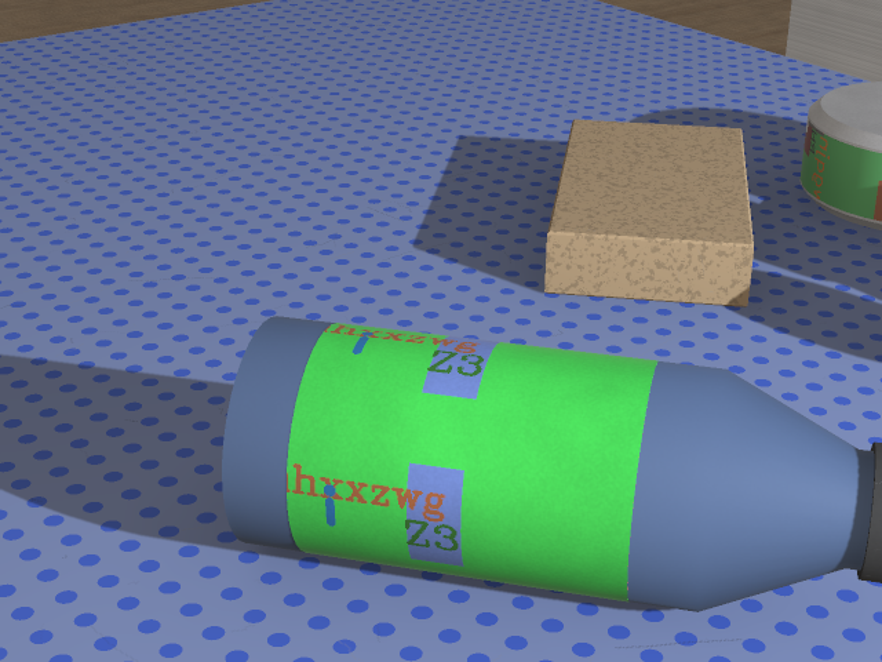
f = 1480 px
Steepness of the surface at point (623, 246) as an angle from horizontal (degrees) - 89°
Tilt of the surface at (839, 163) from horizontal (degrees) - 90°
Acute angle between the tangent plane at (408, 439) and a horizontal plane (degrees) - 54°
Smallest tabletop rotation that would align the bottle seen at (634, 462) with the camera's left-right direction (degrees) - 14°
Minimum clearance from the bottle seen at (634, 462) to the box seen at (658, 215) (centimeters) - 12.4 cm
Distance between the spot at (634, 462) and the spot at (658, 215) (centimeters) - 19.8 cm
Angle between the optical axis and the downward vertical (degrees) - 64°
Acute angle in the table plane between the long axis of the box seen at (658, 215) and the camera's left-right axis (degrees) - 82°
